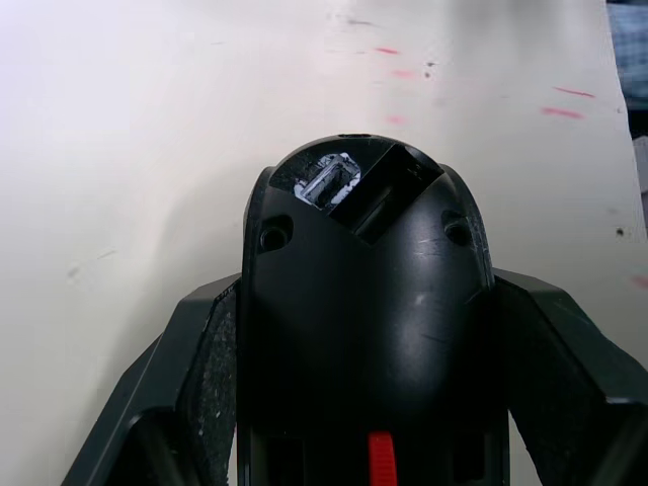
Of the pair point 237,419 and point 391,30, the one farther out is point 391,30.
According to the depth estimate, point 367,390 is 7.5 cm from the camera.
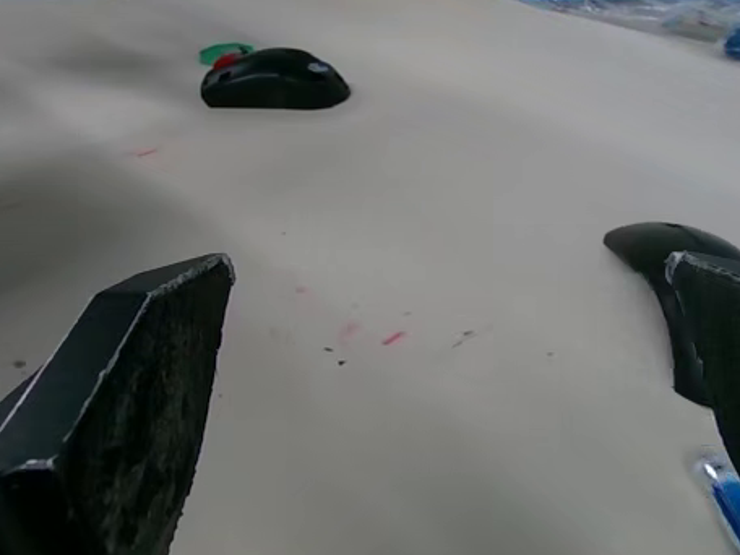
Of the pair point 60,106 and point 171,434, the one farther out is point 60,106.
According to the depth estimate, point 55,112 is 45.4 cm from the camera.
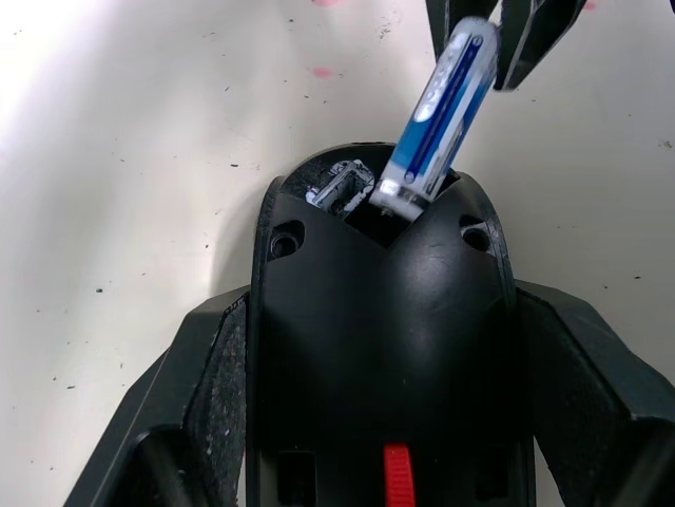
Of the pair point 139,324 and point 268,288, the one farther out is point 139,324.
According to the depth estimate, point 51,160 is 13.1 cm from the camera.
